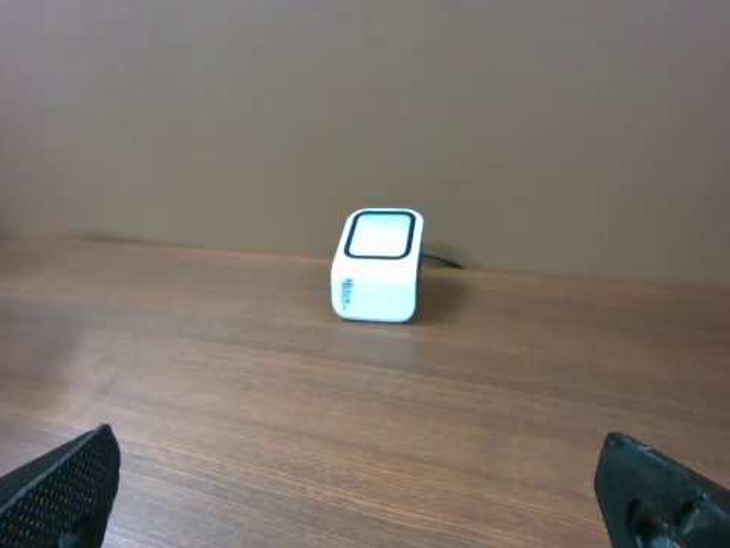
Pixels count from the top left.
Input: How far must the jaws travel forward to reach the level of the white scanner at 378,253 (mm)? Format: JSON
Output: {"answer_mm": 416}
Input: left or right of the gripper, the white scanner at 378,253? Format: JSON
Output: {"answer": "right"}
